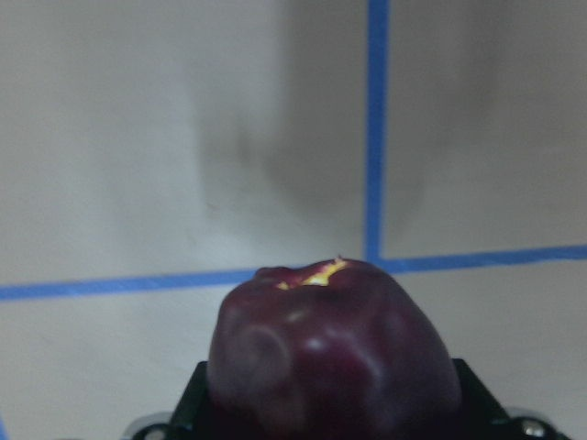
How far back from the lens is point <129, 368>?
26.1 cm
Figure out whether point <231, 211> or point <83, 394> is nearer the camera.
Point <231, 211>
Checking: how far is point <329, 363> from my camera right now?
14.0 cm
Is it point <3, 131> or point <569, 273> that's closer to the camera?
Point <3, 131>
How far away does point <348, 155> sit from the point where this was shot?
21.9 cm
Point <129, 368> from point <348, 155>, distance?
18.4 cm
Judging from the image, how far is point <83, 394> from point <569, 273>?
30.7 cm
